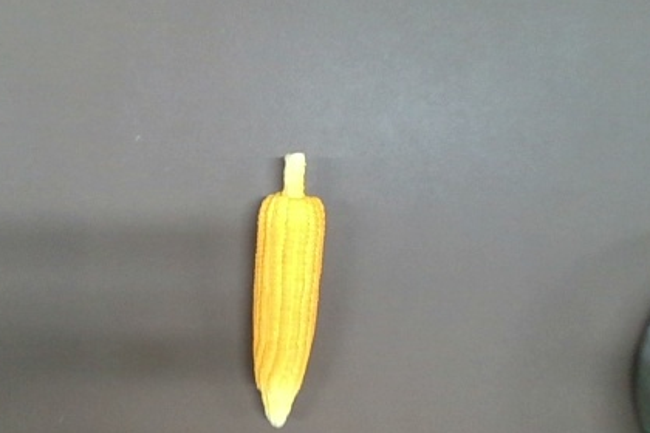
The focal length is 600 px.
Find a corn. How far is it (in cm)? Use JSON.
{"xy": [288, 282], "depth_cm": 41.7}
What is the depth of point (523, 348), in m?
0.467
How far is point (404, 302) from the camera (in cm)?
46.4
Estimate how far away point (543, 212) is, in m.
0.445
